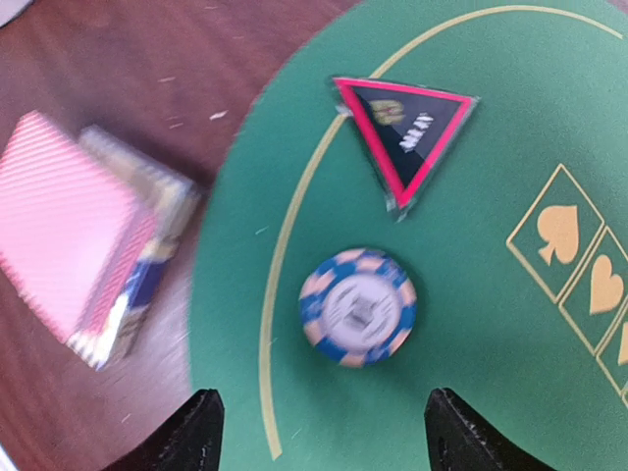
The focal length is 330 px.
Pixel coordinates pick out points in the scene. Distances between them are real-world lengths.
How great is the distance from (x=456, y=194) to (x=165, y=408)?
0.549ft

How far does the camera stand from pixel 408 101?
0.129m

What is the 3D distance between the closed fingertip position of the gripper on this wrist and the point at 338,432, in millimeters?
50

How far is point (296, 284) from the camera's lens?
134 mm

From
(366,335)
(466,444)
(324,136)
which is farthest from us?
(324,136)

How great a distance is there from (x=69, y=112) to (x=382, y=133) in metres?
0.174

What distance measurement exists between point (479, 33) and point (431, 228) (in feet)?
0.365

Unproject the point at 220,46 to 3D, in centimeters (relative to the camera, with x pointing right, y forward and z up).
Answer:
(-5.0, 14.6, 9.5)

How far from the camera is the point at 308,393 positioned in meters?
0.131

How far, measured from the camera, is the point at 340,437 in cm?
12.9

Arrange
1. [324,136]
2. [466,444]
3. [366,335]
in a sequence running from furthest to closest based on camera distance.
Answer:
[324,136] → [366,335] → [466,444]

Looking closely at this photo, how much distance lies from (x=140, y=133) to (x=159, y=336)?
98 millimetres

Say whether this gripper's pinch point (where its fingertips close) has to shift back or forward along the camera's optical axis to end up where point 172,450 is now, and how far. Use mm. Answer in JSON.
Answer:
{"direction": "back", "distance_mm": 29}

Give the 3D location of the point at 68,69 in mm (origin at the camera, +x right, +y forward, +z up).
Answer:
(-157, 149, 103)

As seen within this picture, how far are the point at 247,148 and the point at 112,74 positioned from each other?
0.100 metres

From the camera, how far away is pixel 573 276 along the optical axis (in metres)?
0.131

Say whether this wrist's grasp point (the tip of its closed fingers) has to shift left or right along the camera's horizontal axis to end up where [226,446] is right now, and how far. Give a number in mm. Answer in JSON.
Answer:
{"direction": "left", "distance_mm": 45}

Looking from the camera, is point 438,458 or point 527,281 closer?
point 438,458

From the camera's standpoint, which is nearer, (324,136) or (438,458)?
(438,458)

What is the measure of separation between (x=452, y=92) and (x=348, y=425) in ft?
0.499

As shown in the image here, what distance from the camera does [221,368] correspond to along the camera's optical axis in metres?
0.132

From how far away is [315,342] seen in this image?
0.394 feet

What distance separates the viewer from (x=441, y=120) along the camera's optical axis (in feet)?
0.419

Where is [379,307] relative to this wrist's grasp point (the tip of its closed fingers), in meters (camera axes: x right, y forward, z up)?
(0.020, 0.026, 0.027)

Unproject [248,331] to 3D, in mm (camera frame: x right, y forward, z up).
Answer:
(-29, 133, -41)

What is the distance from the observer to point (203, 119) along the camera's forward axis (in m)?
0.143

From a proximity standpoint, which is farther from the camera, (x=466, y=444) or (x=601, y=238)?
(x=601, y=238)
